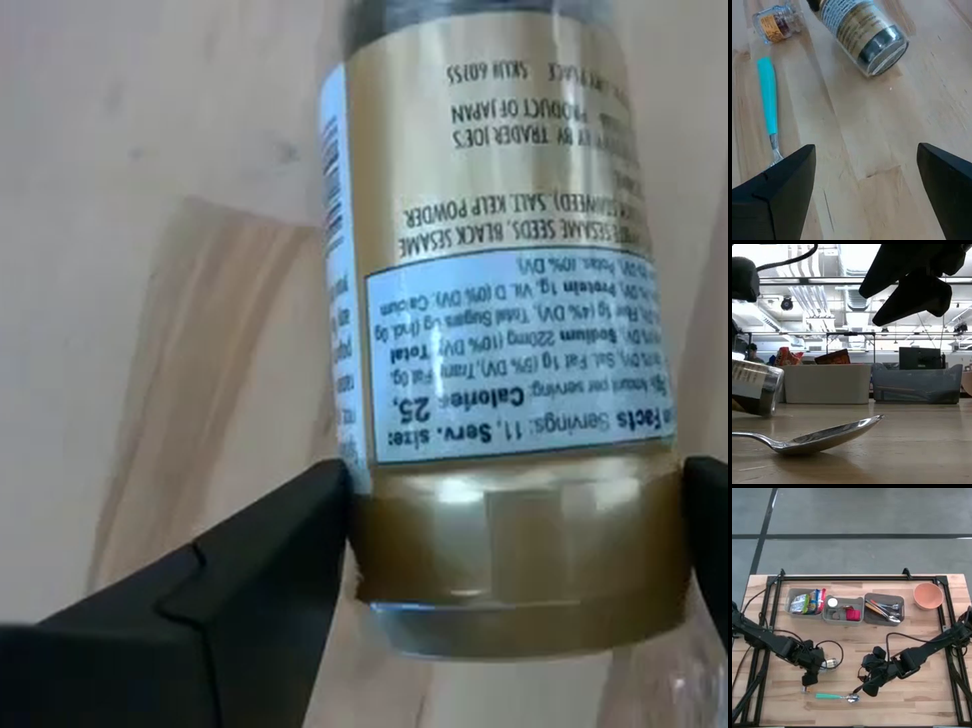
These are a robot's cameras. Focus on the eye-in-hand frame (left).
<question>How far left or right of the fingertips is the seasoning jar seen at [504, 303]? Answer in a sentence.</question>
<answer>For the fingers to line up with the seasoning jar seen at [504, 303], the hand should shift 0.3 cm left.</answer>
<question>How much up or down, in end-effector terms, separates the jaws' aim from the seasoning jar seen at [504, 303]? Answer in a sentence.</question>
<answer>Looking through the wrist camera, the vertical separation between the gripper's forward line and the seasoning jar seen at [504, 303] is 3.3 cm up.</answer>
